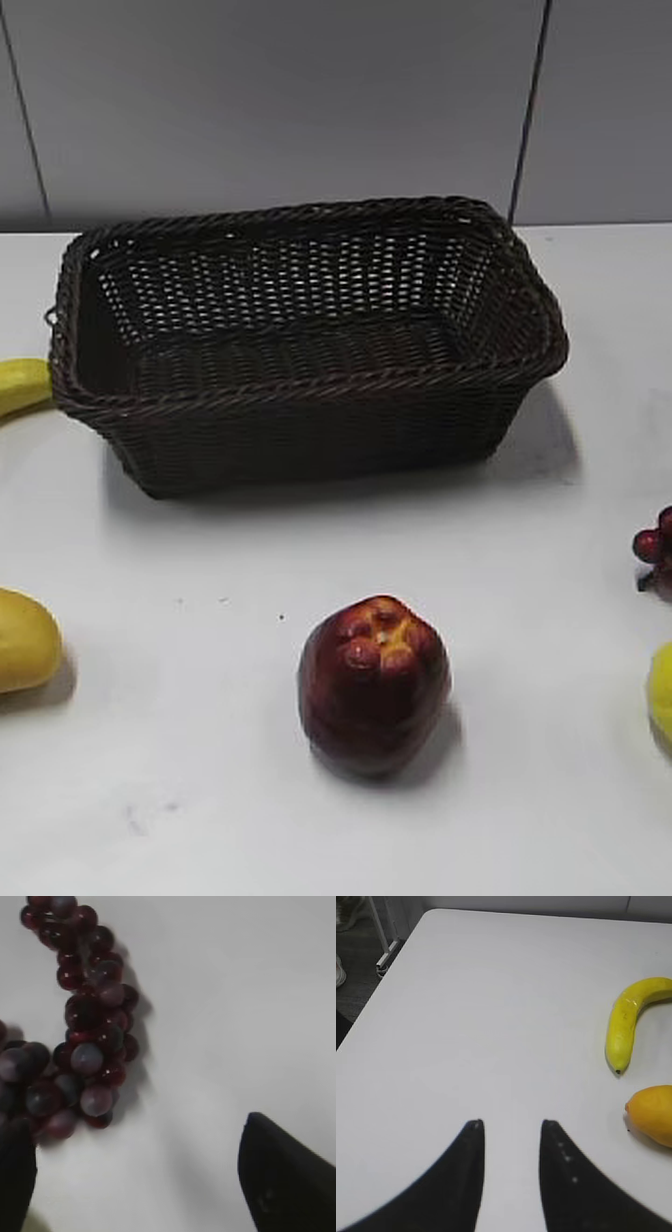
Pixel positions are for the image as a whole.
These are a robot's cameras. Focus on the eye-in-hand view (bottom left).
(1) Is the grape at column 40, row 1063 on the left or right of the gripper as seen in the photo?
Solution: Left.
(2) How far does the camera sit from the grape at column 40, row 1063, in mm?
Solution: About 214 mm.
